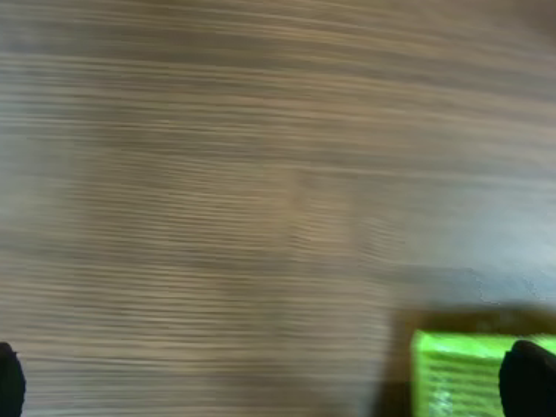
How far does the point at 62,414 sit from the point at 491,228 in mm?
231

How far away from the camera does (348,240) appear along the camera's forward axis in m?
0.240

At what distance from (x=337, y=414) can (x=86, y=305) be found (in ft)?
0.447

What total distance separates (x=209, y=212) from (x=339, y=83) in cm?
8.8

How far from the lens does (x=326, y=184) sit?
0.235 metres

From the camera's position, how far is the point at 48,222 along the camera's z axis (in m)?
0.212

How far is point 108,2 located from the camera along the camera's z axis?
0.209 metres

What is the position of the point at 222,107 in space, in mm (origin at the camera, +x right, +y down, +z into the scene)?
(-26, -47, 223)

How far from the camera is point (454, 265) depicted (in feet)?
0.828

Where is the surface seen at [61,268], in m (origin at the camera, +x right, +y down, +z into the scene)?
(-0.098, 0.027, 0.215)

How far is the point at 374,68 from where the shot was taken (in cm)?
23.5

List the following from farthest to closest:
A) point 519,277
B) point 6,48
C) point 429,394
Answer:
1. point 519,277
2. point 429,394
3. point 6,48

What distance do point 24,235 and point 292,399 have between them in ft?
0.491

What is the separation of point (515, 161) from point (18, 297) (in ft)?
0.831

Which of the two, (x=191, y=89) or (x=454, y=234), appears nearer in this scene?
(x=191, y=89)

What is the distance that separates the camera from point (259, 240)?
9.12 inches

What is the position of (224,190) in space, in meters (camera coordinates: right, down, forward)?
(-0.026, -0.009, 0.226)

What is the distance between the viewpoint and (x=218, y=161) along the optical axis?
0.224m

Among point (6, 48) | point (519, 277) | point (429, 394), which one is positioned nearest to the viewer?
point (6, 48)

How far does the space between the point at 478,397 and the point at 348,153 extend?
0.439ft

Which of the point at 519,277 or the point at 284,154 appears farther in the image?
the point at 519,277

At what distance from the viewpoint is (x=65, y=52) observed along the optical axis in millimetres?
207

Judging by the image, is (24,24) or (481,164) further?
(481,164)
